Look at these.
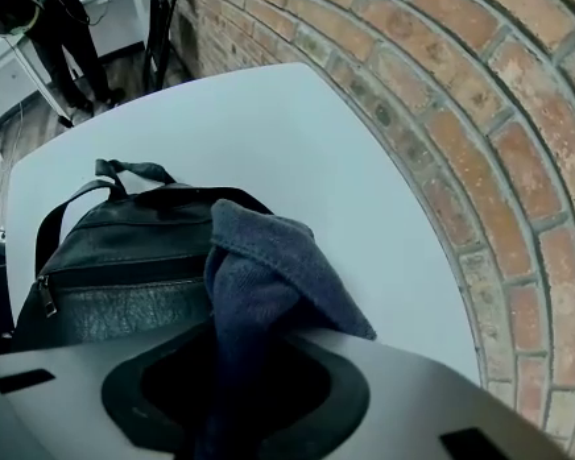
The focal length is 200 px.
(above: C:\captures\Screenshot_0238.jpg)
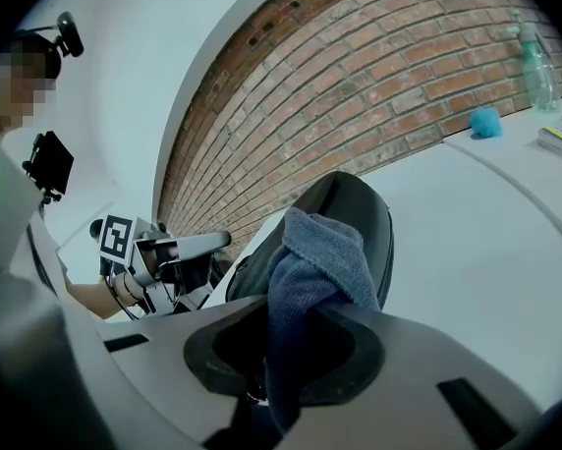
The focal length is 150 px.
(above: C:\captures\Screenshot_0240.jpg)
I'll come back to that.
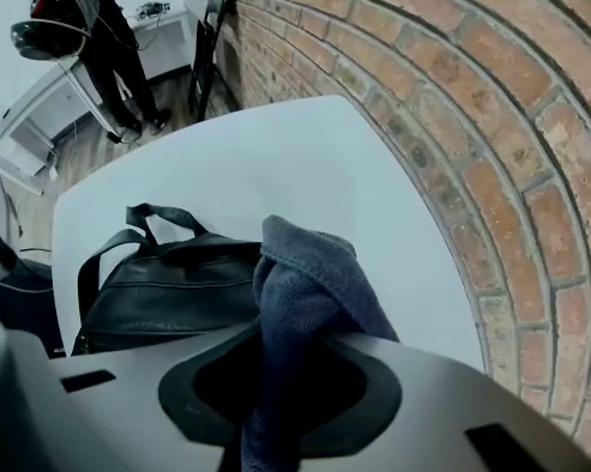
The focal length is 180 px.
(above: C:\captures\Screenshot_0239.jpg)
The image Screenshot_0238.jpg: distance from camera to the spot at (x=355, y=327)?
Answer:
11.0 centimetres
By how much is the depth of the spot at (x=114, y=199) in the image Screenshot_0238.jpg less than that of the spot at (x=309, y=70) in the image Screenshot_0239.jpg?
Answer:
21.6 centimetres
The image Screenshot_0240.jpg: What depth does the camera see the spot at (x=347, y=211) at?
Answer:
16.7 centimetres
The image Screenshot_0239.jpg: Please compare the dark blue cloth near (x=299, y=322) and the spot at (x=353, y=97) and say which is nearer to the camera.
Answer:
the dark blue cloth near (x=299, y=322)
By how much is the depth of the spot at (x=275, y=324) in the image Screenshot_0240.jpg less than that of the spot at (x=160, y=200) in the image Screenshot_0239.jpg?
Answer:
11.1 centimetres
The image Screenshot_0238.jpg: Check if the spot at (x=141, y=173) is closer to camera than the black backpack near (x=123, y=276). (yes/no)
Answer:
no
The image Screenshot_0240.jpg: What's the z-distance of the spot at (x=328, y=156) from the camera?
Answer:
49.3 centimetres
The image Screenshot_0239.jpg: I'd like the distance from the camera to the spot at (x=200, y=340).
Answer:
7.2 centimetres
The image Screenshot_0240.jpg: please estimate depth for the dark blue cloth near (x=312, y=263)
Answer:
9.5 centimetres
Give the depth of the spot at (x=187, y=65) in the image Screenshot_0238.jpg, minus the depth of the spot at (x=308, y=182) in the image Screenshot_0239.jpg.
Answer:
84.3 centimetres
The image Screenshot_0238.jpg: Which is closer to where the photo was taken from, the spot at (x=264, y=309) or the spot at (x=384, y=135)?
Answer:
the spot at (x=264, y=309)
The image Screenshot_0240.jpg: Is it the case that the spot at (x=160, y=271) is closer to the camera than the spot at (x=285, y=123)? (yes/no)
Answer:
yes
